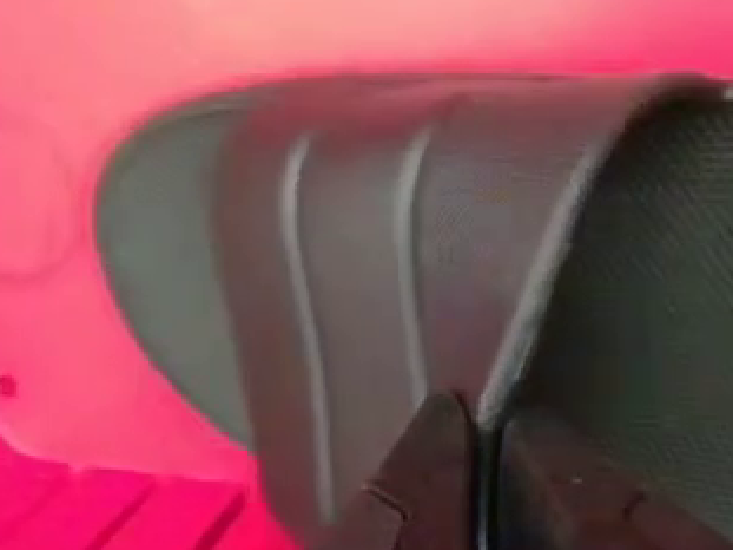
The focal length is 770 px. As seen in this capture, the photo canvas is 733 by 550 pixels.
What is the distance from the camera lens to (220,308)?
199mm

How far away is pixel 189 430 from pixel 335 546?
7.79 inches

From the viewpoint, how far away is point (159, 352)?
214 millimetres

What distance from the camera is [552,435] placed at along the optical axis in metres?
0.09

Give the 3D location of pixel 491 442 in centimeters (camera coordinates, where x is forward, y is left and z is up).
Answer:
(9.1, -1.5, -2.0)

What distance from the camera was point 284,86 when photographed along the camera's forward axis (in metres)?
0.19

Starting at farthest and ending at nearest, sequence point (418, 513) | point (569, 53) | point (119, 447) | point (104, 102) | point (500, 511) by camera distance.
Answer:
point (119, 447)
point (104, 102)
point (569, 53)
point (500, 511)
point (418, 513)

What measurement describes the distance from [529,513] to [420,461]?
0.041 ft

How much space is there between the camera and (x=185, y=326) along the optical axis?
0.21 m

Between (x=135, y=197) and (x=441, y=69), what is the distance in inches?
3.36

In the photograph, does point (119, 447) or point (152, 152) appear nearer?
point (152, 152)

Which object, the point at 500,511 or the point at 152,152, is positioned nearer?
the point at 500,511

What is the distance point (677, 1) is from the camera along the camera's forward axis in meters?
0.16

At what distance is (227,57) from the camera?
199 mm

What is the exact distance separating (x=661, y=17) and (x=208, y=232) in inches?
4.53

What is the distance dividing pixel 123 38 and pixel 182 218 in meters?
0.05

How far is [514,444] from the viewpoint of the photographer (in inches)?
3.36

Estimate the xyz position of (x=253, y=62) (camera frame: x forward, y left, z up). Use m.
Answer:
(0.197, 0.029, 0.054)

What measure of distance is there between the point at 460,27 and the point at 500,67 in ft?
0.04

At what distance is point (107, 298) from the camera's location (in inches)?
9.57

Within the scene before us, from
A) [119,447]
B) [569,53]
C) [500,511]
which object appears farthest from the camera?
[119,447]

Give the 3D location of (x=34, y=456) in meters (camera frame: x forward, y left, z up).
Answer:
(0.265, 0.114, -0.062)

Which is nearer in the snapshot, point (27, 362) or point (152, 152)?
point (152, 152)
